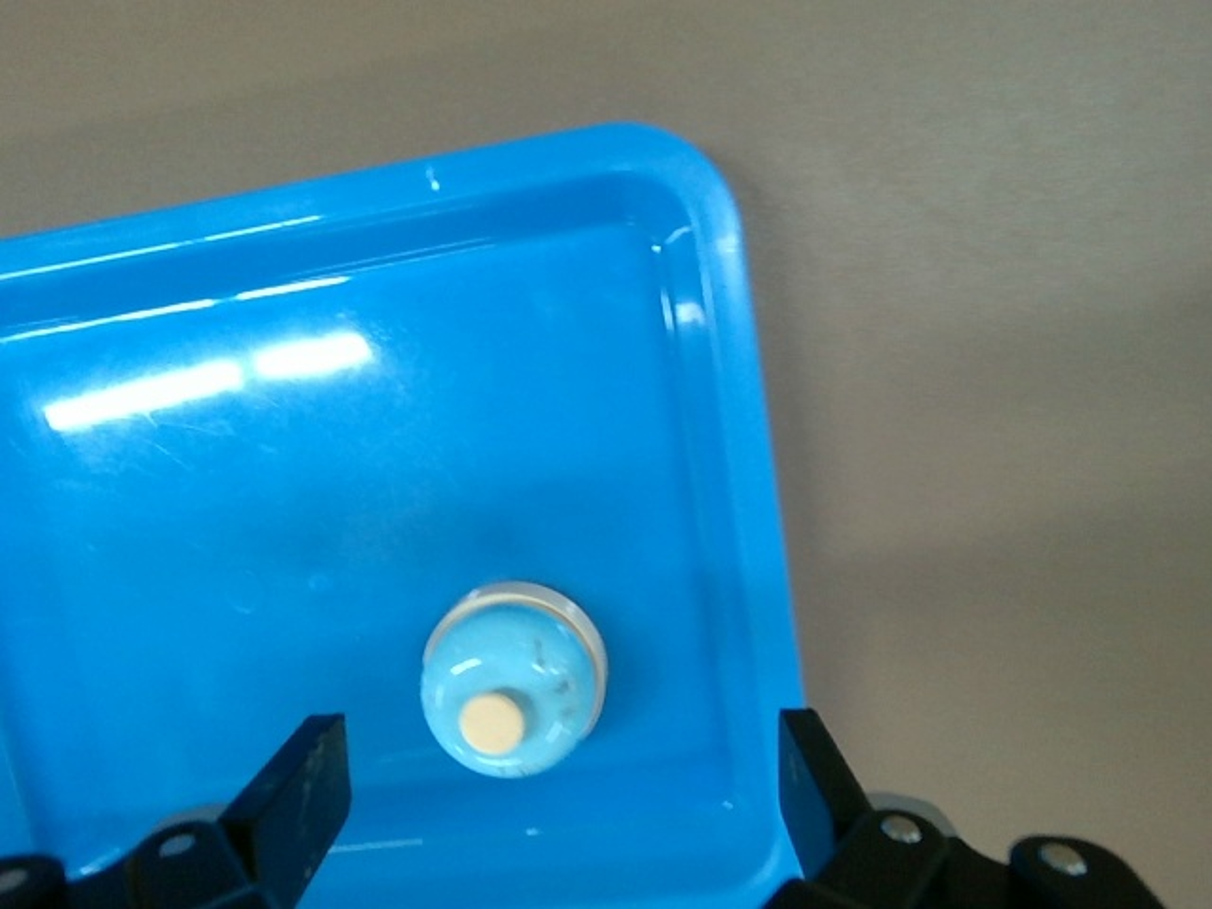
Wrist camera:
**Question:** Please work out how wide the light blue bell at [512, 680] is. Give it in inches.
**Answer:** Roughly 2.4 in

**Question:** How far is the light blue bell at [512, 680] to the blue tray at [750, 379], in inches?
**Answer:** Roughly 4.6 in

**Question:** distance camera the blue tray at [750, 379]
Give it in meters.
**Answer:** Roughly 0.218 m

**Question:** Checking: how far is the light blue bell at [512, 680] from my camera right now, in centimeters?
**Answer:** Roughly 22.8 cm

